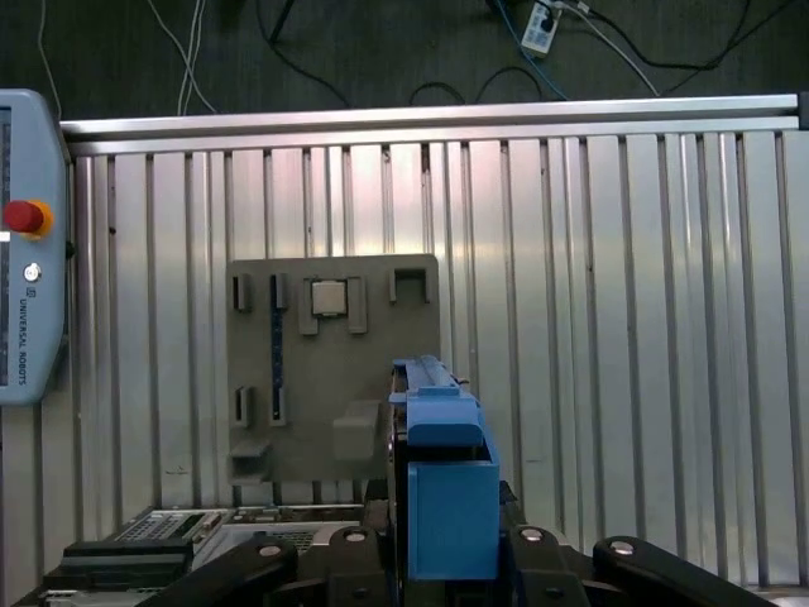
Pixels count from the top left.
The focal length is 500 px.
Looking at the small square silver chip, how wide is it? I need it in cm. No need to be exact. Answer in a sentence.
Answer:
It's about 3 cm across.
For my depth test, please say which of the disk and the small square silver chip is the farther object. Answer in a sentence.
Answer:
The small square silver chip is further.
Tell me how far into the scene the slatted metal tabletop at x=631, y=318 sits, measured from the camera. I need it in cm. No need to be exact. Tell me briefly.
Answer:
Approximately 50 cm.
Need depth of the grey fixture plate from the camera. I need it in cm. No need to be exact. Answer in a sentence.
Answer:
It's roughly 49 cm from the lens.
